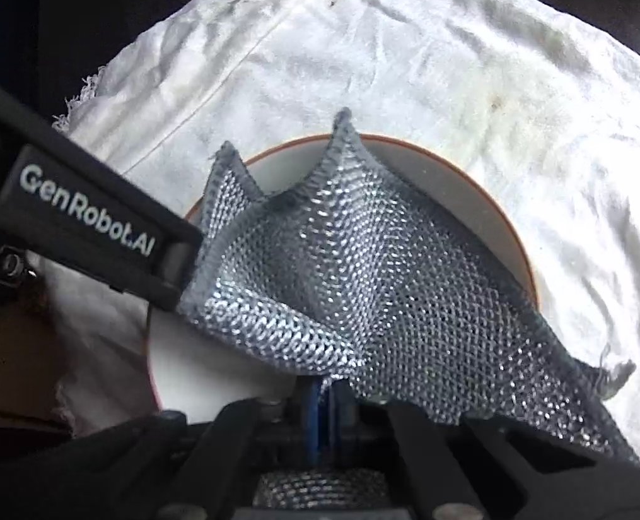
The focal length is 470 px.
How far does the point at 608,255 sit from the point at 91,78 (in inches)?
12.41

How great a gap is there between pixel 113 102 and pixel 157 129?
0.135 feet

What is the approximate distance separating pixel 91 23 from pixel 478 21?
0.275 meters

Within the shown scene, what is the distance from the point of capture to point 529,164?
0.197 metres

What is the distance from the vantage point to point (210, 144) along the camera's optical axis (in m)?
0.230

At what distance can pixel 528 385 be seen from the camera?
0.102 m

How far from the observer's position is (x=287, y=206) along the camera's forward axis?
0.115 meters

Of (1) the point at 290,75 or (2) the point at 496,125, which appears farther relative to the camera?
(1) the point at 290,75

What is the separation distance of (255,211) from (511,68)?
17.5cm

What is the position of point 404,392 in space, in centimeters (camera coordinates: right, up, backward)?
(2.1, -3.4, -11.5)

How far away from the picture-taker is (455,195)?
12.6cm

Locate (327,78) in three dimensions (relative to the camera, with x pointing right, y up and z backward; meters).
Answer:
(0.004, 0.094, -0.232)

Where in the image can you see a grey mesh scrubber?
(353, 275)

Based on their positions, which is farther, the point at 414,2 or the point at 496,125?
the point at 414,2

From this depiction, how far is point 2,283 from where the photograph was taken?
86.6 cm

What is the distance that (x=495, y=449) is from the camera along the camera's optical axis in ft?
0.233

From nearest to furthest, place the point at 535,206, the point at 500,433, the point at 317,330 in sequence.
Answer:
1. the point at 500,433
2. the point at 317,330
3. the point at 535,206

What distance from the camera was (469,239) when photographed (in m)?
0.115
